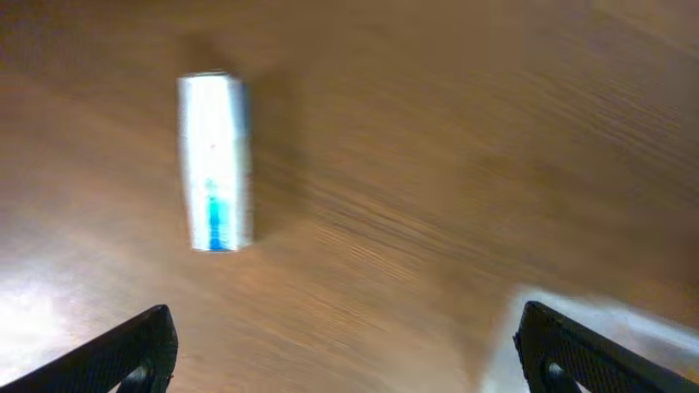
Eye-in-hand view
Prompt: Relative to the camera, is point (237, 243) nearer than point (609, 129)?
Response: yes

Prompt: Estimate the camera's range to point (667, 318). Tell me briefly.
Response: The depth of point (667, 318) is 0.31 m.

Prompt: Distance of point (299, 140) from camera < 0.2 m?
Response: no

